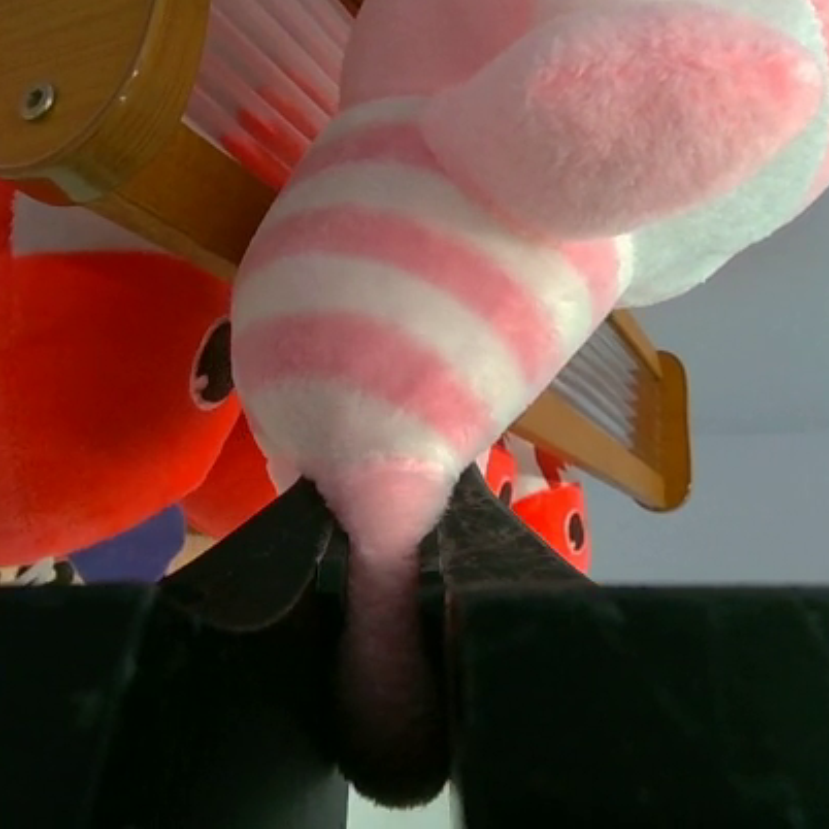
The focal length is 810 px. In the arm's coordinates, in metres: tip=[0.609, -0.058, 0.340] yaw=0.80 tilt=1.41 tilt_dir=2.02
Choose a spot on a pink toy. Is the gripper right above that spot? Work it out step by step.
Pink toy: pixel (625, 46)
Where the gripper would land: (123, 460)
Offset right in the picture ≈ -0.046 m, ignoring height (the point only appears right of the landing spot because of the viewpoint)
Offset up in the picture ≈ 0.035 m
Picture right, in the arm's axes = (cos(yaw), sin(yaw)) = (cos(0.80), sin(0.80)) = (0.697, 0.717)
Picture up, in the arm's axes = (-sin(yaw), cos(yaw)) = (-0.717, 0.697)
Move = offset right × picture right + offset up × picture up = -0.046 × (0.697, 0.717) + 0.035 × (-0.717, 0.697) = (-0.057, -0.009) m
Goal = tip + move = (0.609, -0.058) + (-0.057, -0.009) = (0.552, -0.067) m
Length of the move = √((-0.057)² + (-0.009)²) = 0.058 m
Lined up (within 0.02 m)? 0.058 ≥ 0.02, so no
